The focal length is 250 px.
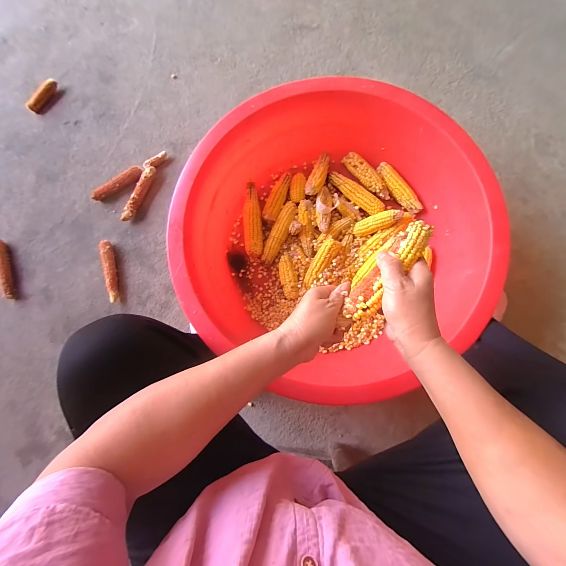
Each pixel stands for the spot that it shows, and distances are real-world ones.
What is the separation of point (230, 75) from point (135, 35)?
1.237 ft

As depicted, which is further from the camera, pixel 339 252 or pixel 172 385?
pixel 339 252

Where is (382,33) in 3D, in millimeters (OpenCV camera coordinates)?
(300, -749, 765)

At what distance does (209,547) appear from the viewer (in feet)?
0.630

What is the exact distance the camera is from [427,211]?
66.3 centimetres

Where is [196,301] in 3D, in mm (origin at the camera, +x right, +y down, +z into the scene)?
(-179, 38, 526)

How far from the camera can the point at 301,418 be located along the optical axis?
655 mm

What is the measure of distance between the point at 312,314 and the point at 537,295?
726mm

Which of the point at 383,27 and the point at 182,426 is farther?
the point at 383,27

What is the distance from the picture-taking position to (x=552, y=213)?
0.678m

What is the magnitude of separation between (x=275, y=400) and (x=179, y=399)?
47.8 centimetres

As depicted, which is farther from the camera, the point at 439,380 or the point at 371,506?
the point at 371,506

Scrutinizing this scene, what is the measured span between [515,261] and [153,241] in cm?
100.3

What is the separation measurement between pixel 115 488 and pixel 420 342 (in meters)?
0.295

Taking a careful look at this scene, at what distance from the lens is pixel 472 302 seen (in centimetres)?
50.9

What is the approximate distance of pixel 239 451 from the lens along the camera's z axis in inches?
15.42

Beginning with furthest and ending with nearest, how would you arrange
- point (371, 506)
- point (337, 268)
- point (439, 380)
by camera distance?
1. point (337, 268)
2. point (371, 506)
3. point (439, 380)

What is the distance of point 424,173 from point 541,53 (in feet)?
1.789

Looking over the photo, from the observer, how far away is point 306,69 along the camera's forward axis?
2.560 feet

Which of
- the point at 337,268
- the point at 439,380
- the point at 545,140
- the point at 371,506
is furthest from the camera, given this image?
the point at 545,140

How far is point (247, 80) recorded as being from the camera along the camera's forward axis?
778mm

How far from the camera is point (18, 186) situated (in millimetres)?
786

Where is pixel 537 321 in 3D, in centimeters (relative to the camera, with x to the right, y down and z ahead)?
(65.3, 9.8, 65.5)
